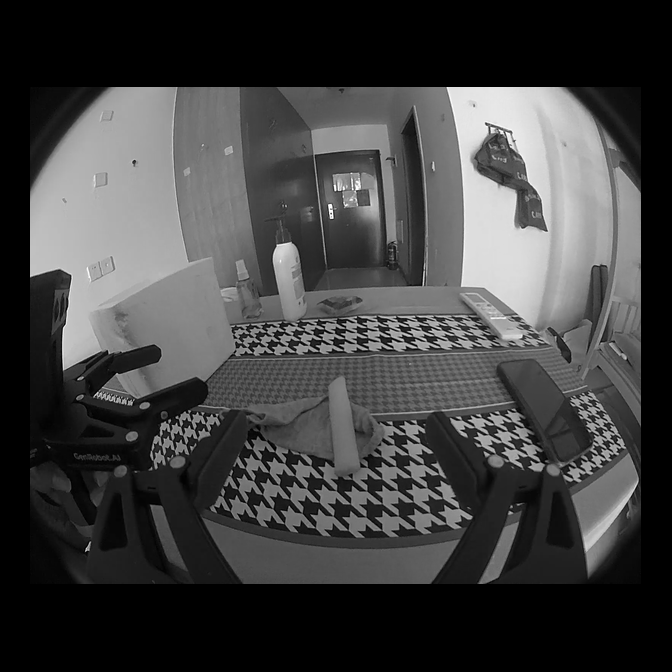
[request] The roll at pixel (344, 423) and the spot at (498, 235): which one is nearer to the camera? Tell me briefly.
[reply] The roll at pixel (344, 423) is nearer.
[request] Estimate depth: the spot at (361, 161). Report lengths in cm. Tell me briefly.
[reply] Its depth is about 277.5 centimeters.
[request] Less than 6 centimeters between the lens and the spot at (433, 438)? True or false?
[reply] False.
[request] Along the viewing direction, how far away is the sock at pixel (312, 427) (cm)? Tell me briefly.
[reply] 22.0 centimeters from the camera.
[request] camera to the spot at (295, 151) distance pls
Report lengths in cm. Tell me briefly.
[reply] It's roughly 194.9 centimeters from the lens.
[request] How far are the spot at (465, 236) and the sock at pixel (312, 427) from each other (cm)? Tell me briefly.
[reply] About 132.3 centimeters, straight-line.
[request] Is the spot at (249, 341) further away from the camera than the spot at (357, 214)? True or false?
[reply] False.
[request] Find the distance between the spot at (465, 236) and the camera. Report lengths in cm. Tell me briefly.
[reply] It's 105.9 centimeters away.
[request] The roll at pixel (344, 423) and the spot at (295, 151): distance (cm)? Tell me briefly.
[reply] Just about 293.8 centimeters.
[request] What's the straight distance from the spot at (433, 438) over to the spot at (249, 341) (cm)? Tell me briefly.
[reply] The distance is about 35.5 centimeters.
